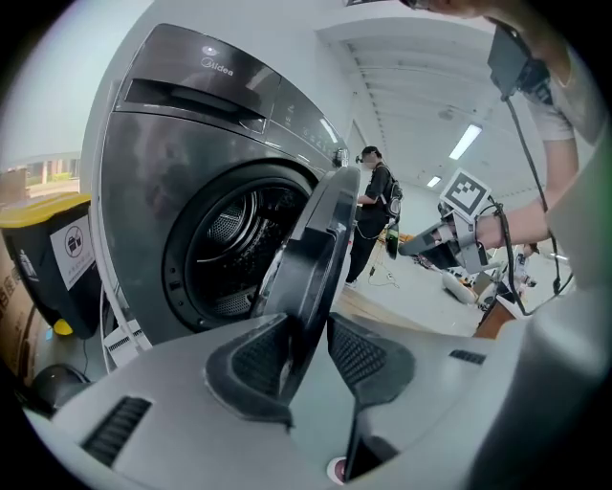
Now determine: point (366,245) or point (423,136), which is farther from the camera? The farther one is point (423,136).
What's the depth of point (238,137) in this frame? Roughly is fine. It's roughly 160 millimetres from the lens.
Let me know the depth of point (250,291). Roughly is fine. Roughly 404 millimetres.
How far away from the viewer does point (315,284) sit? Roughly is fine. Approximately 105 millimetres.
Estimate how far from the lens point (414,177) is. Roughly is fine. Estimated at 4045 millimetres.
